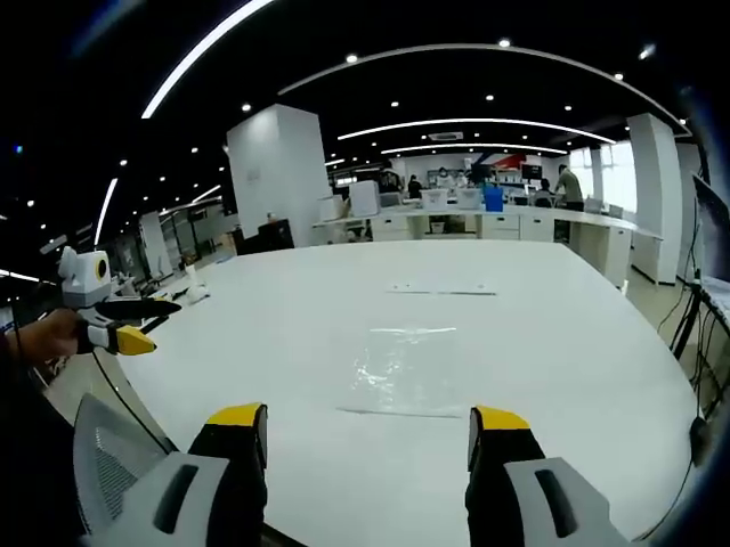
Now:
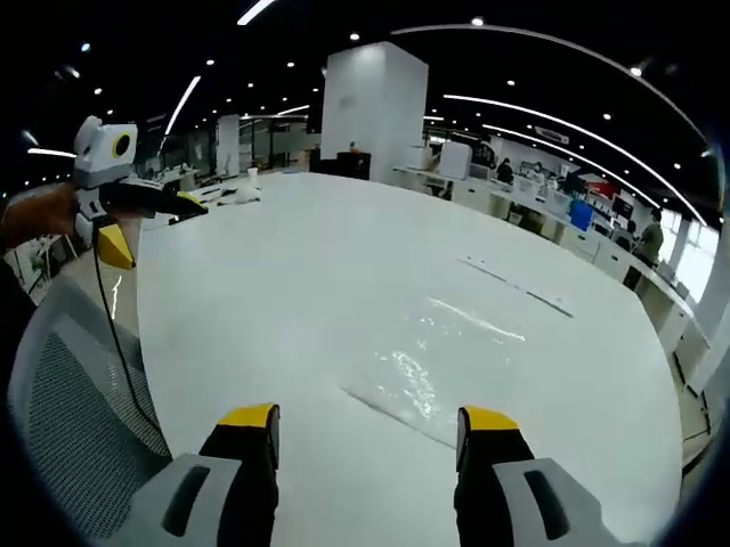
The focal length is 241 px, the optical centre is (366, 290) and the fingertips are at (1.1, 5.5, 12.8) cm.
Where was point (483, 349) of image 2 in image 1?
[428, 351]
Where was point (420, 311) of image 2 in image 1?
[369, 341]
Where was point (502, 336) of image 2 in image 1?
[438, 334]
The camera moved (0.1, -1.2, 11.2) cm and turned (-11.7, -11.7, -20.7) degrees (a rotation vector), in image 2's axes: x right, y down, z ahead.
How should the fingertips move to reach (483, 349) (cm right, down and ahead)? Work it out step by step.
In image 1: (428, 351)
Lens distortion: too large to triangulate
Depth by eye ≈ 28.3 cm
Right of the camera ≈ 15.3 cm
Down from the camera ≈ 7.7 cm
Offset = (right, down, depth) - fingertips = (15.3, 7.7, 28.3) - (1.1, 5.5, 12.8) = (14.2, 2.2, 15.5) cm
Between the fingers? no
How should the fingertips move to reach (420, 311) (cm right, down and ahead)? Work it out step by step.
In image 1: (369, 341)
Lens distortion: too large to triangulate
Depth by eye ≈ 34.0 cm
Right of the camera ≈ 7.8 cm
Down from the camera ≈ 3.0 cm
Offset = (right, down, depth) - fingertips = (7.8, 3.0, 34.0) - (1.1, 5.5, 12.8) = (6.7, -2.5, 21.2) cm
Between the fingers? no
